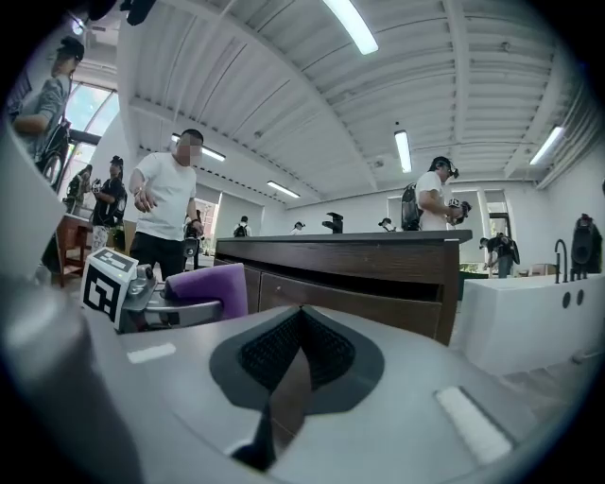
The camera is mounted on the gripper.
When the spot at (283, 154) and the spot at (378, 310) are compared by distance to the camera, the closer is the spot at (378, 310).
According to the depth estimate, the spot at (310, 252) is 0.27 meters from the camera.
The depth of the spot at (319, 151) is 2.82 meters.
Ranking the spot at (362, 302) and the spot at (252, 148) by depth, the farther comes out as the spot at (252, 148).
